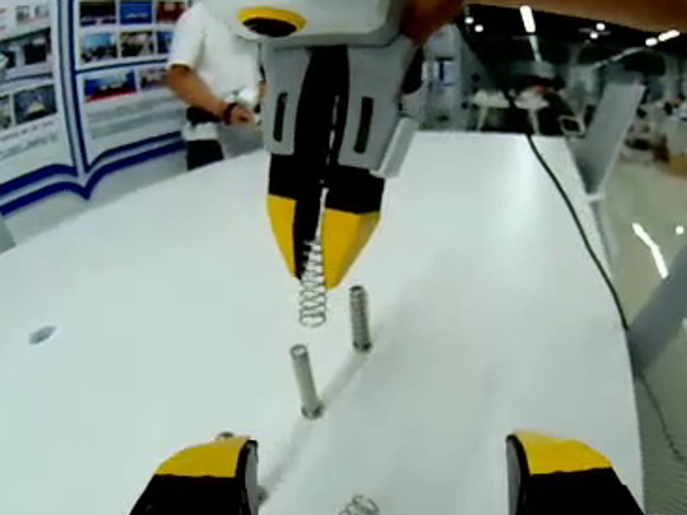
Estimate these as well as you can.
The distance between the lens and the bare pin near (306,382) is 0.26 meters.
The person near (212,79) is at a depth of 1.34 meters.
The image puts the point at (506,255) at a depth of 0.48 meters.
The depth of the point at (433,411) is 0.26 meters.
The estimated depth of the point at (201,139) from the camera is 1.50 meters.
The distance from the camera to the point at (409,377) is 0.30 meters.
